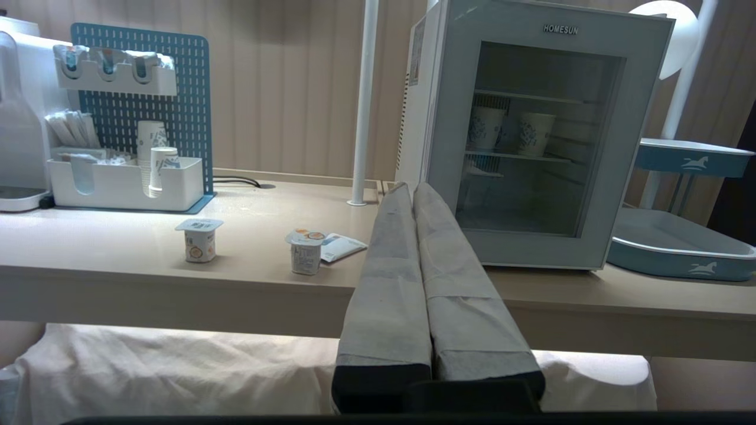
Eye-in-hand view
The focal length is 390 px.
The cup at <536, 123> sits 80.0 cm from the camera.
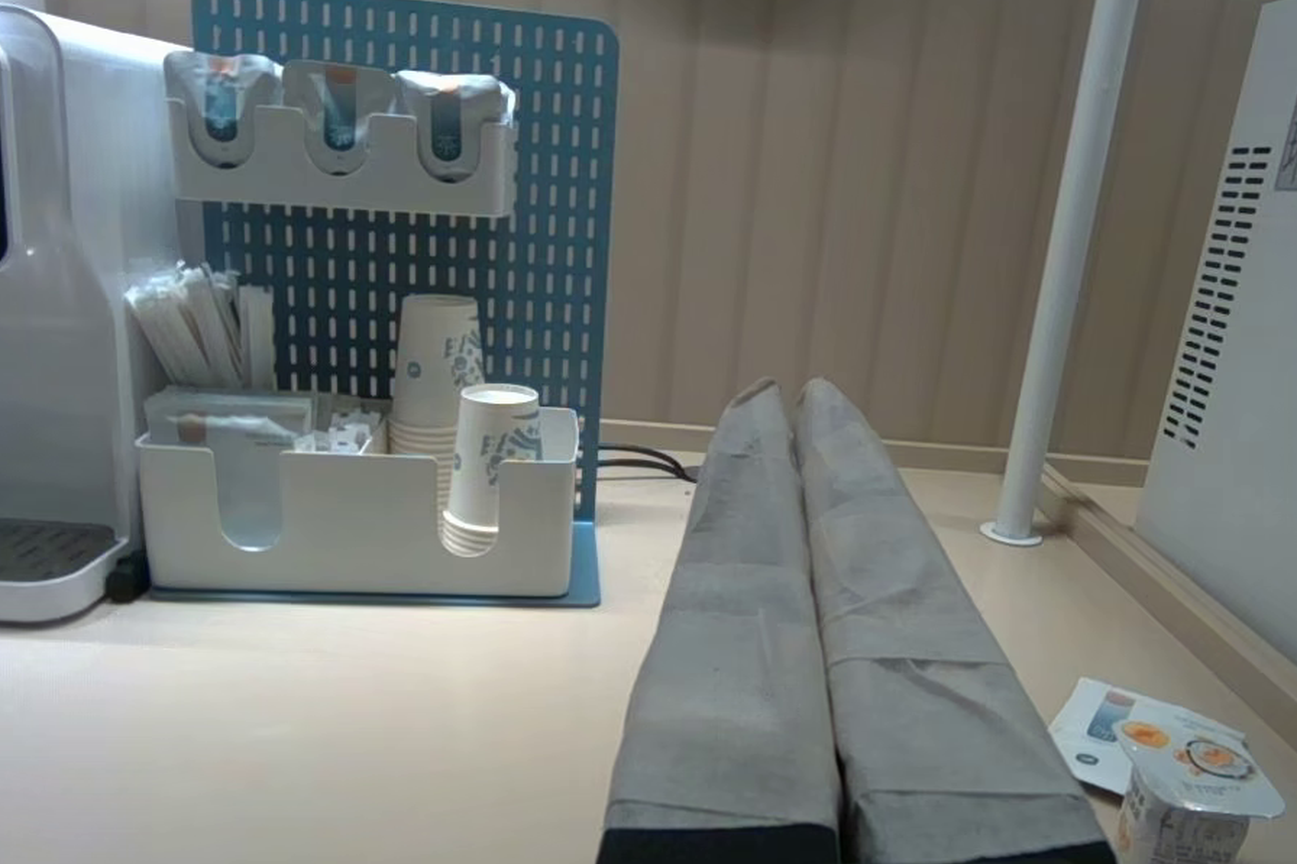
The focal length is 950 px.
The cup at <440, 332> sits 67.1 cm from the camera.
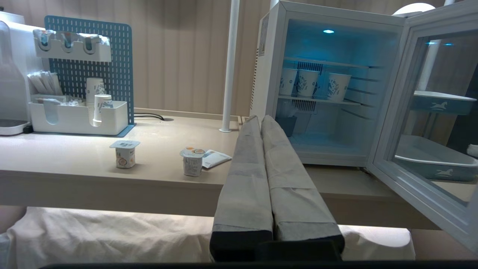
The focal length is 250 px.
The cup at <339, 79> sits 79.7 cm from the camera.
